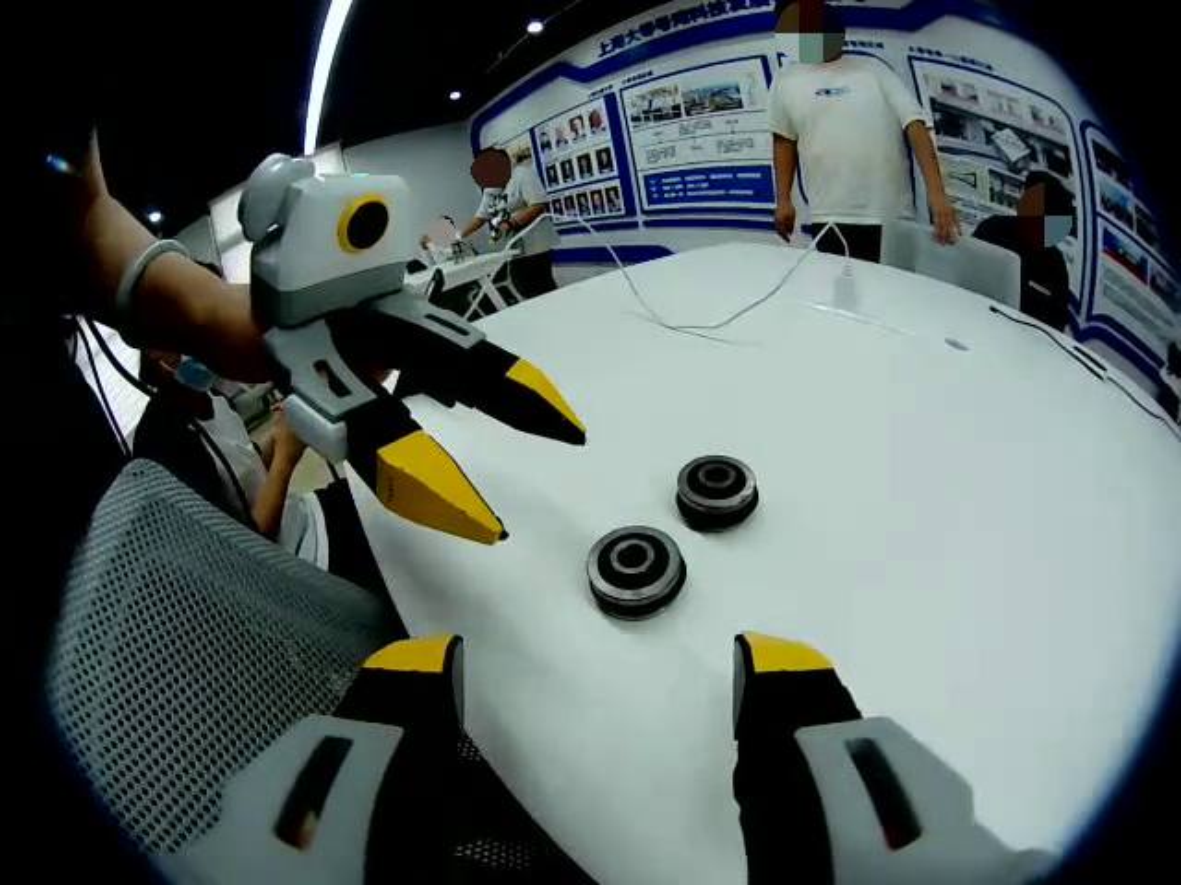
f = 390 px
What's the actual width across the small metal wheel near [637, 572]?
approximately 4.2 centimeters
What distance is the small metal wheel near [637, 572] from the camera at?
approximately 15.6 centimeters
